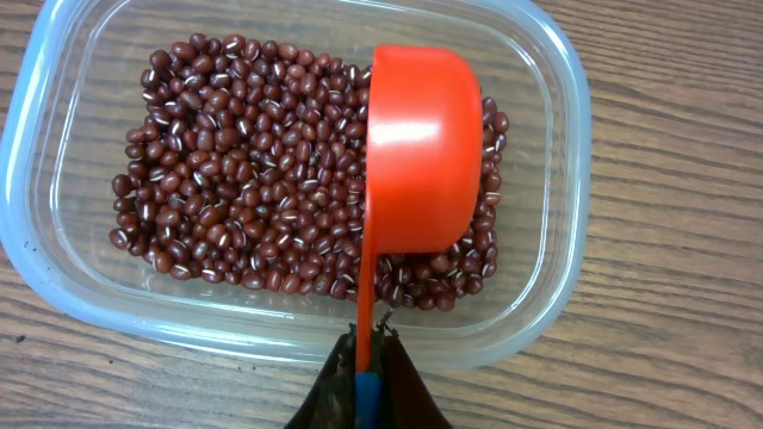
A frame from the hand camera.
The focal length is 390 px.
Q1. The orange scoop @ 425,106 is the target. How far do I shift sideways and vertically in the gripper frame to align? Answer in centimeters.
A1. right: 1.1 cm, up: 5.5 cm

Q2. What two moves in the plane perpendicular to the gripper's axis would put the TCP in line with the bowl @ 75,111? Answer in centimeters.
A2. left: 13.8 cm, up: 4.1 cm

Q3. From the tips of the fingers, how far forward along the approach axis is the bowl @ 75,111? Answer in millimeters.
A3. 104 mm

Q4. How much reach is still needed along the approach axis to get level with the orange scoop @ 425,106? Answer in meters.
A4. 0.026 m

